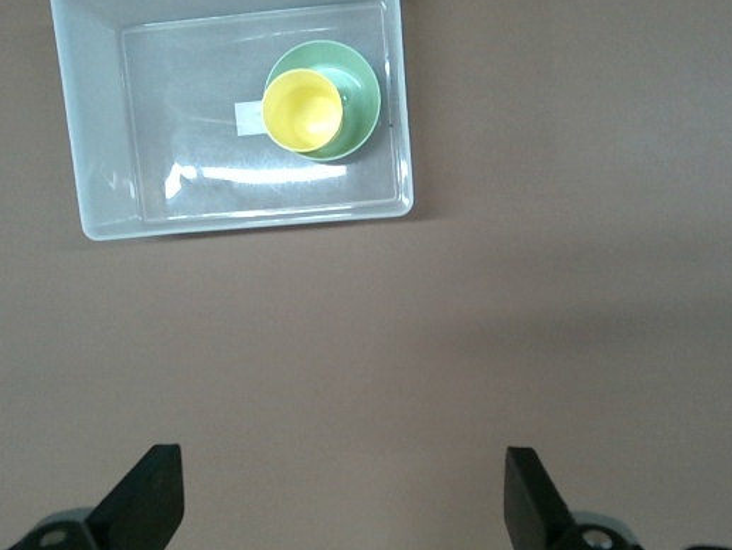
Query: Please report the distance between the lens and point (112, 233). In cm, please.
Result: 55cm
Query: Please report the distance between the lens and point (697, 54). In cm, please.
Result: 56cm
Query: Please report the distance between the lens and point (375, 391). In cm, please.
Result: 63cm
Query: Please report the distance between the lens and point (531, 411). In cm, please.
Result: 62cm
